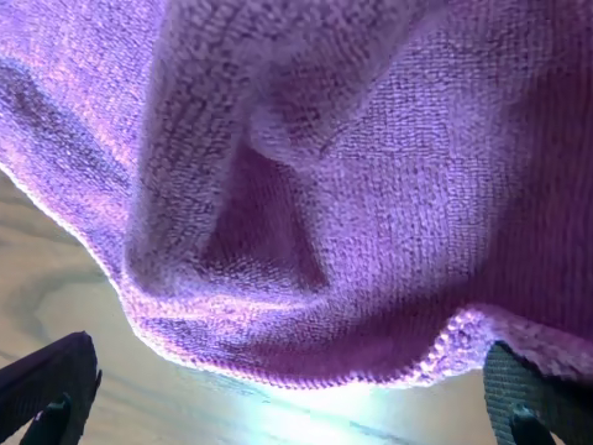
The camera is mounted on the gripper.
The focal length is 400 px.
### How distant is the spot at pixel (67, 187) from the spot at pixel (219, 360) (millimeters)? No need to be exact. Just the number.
81

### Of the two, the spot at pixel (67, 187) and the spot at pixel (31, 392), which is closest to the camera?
spot at pixel (31, 392)

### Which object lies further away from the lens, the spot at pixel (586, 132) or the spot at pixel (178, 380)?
spot at pixel (178, 380)

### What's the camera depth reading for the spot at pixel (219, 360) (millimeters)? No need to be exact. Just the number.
139

